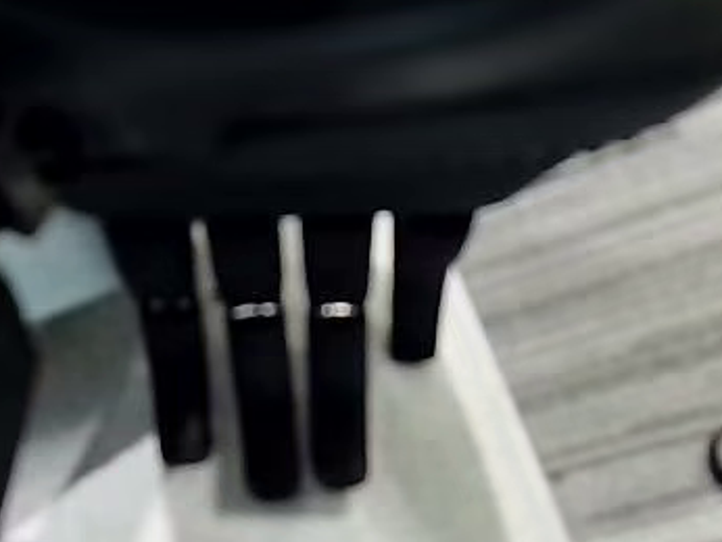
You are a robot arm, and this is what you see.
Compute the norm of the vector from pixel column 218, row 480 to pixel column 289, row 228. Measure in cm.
6.5 centimetres
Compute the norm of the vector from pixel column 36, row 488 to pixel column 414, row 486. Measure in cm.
8.8 centimetres
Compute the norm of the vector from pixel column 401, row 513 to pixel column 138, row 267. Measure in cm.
9.0 centimetres
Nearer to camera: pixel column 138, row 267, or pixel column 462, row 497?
pixel column 138, row 267
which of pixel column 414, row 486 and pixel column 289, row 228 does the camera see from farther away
pixel column 414, row 486
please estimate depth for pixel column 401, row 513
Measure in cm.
14.6 centimetres
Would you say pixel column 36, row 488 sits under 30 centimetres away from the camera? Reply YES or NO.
YES
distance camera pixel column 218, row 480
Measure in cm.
13.7 centimetres
